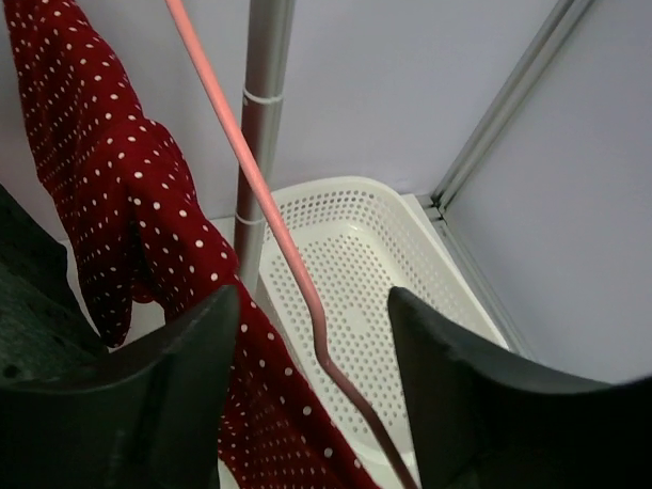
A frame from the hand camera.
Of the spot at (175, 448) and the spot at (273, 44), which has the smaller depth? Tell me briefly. It looks like the spot at (175, 448) is nearer.
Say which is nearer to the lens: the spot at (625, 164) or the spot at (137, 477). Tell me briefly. The spot at (137, 477) sits closer.
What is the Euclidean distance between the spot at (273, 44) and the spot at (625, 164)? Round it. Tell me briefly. It's about 47 centimeters.
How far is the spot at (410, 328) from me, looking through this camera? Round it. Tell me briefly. Maybe 11 centimeters.
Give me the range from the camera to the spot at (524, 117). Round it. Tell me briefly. That's 59 centimeters.
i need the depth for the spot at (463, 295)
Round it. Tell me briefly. 53 centimeters from the camera.
